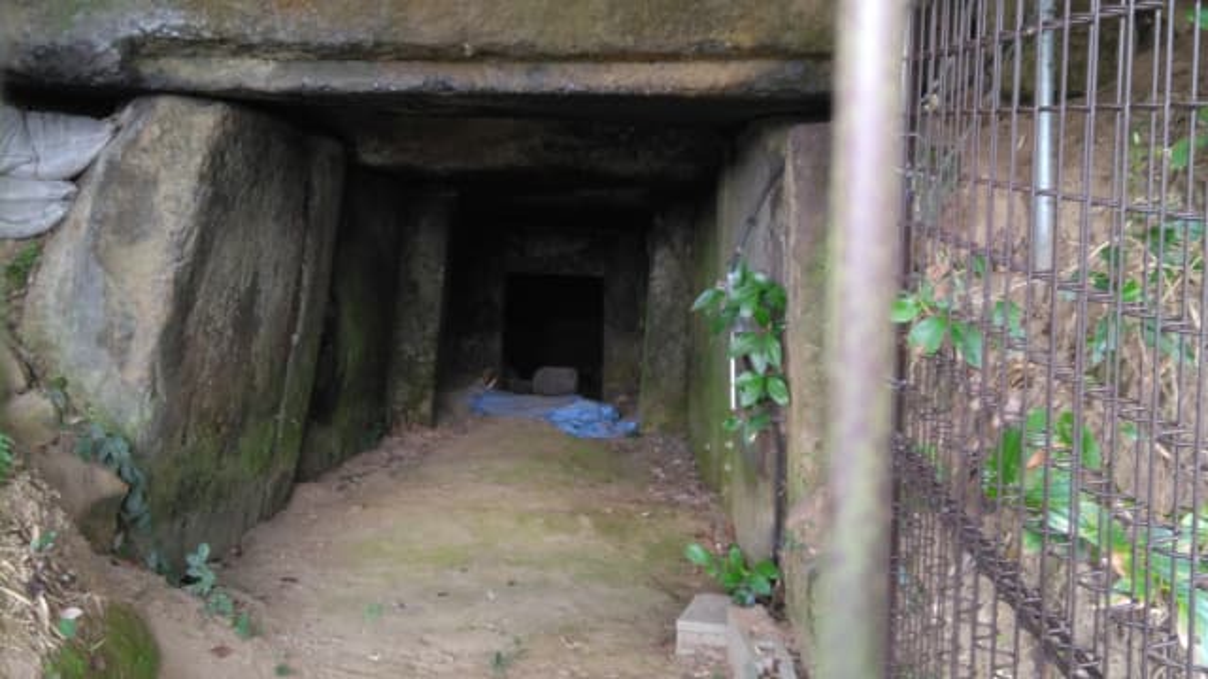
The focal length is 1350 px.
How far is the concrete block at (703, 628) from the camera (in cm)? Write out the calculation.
Opposite edges: (704, 592), (704, 653)
Physical size ≈ 18.9 cm
Apparent size = 653 − 592 = 61 px
Distance from the camera = focal length × physical size ÷ apparent size = 1350 × 18.9 ÷ 61 = 418.3 cm
